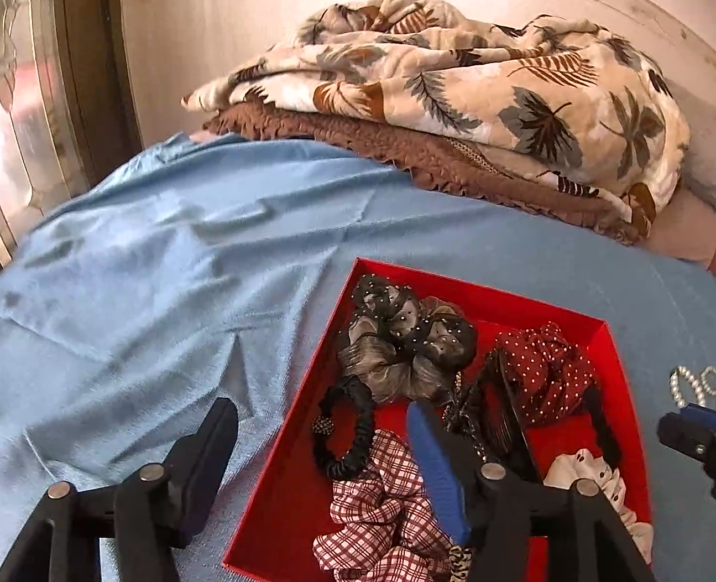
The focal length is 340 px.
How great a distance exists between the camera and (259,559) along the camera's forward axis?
12.5cm

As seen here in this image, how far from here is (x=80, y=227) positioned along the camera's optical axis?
1.168 feet

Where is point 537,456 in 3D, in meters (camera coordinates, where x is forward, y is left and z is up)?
(0.185, -0.124, -0.107)

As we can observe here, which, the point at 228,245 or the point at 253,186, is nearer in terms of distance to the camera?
the point at 228,245

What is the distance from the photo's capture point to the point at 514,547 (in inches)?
1.84

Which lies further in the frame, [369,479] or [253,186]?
[253,186]

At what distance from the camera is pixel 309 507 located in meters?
0.153

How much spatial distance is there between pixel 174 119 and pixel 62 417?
1023mm

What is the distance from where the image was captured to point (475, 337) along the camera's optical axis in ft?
0.696

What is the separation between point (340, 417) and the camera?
0.197m

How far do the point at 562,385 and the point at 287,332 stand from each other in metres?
0.208

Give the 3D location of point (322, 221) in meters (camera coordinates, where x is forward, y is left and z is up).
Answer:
(0.390, 0.041, 0.082)

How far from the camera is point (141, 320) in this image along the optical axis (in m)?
0.247

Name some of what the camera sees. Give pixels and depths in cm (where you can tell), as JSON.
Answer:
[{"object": "red box", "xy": [304, 504], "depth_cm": 15.4}, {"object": "black beaded hair tie", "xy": [346, 432]}, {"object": "plaid scrunchie", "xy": [376, 520], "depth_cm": 12.4}]

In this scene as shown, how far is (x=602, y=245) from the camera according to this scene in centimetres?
43.7

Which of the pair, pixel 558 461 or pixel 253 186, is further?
pixel 253 186

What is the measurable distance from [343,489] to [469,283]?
0.184m

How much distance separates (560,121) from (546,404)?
41.3cm
